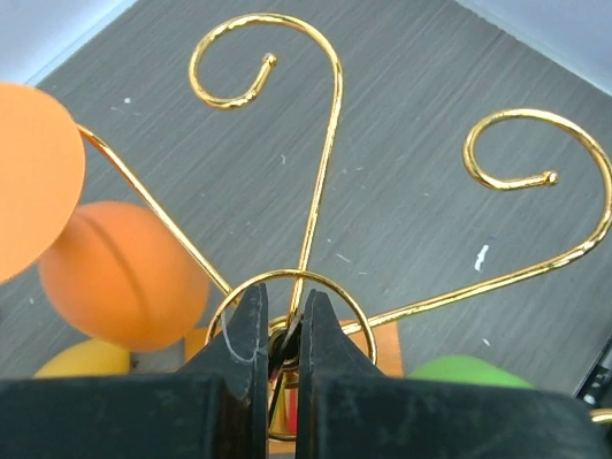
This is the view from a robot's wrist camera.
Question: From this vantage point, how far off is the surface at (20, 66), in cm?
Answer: The surface at (20, 66) sits about 55.5 cm away.

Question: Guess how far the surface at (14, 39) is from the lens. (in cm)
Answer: Roughly 53.2 cm.

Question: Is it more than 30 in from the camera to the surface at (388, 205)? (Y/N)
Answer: N

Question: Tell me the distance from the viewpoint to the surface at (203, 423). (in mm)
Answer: Estimated at 39 mm.

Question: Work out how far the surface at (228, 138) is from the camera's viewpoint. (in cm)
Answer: Roughly 53.8 cm from the viewpoint.

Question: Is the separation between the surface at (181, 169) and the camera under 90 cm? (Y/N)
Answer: Y

